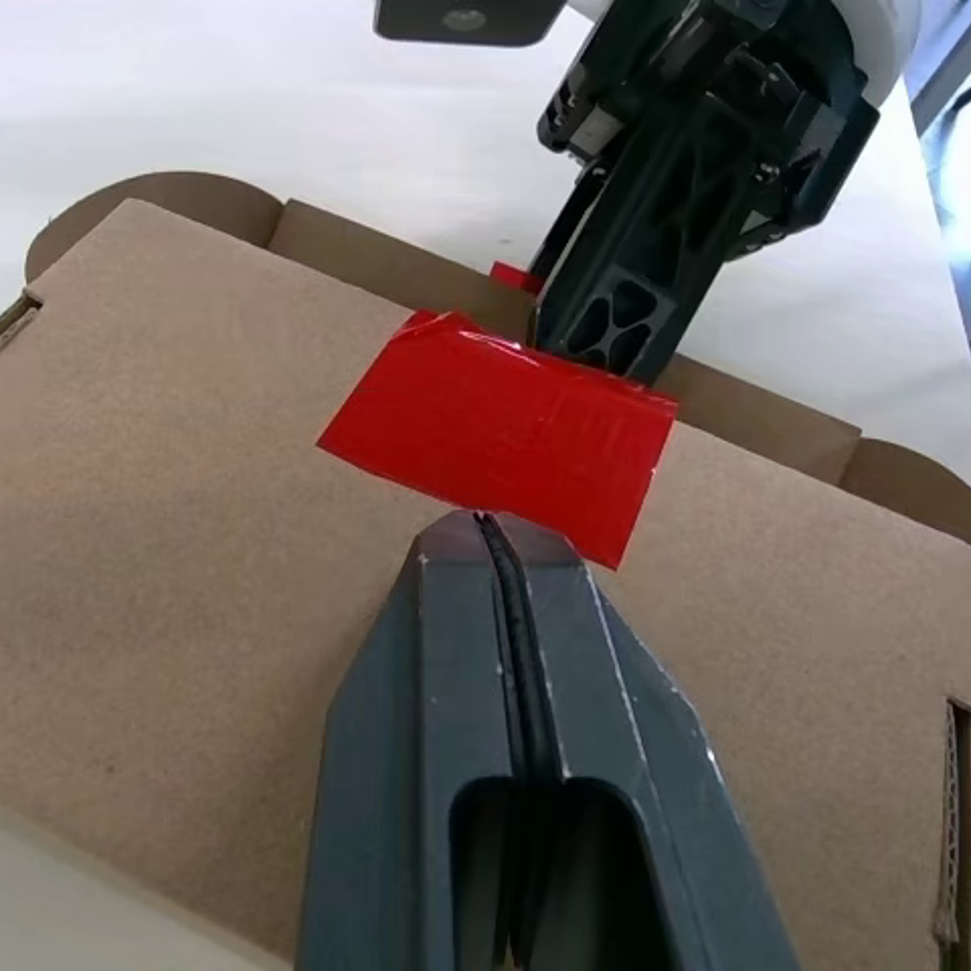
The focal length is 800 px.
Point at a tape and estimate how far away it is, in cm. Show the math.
Pixel: (502, 437)
Edges: (364, 373), (648, 486)
Span in the image = √((648 − 364)² + (486 − 373)²) = 306 px
Actual span ≈ 4.4 cm
Depth = focal length × actual span / span in the image = 800 × 4.4 / 306 = 11.5 cm
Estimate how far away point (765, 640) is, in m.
0.103
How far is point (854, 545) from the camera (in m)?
0.112
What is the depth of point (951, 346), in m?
0.234
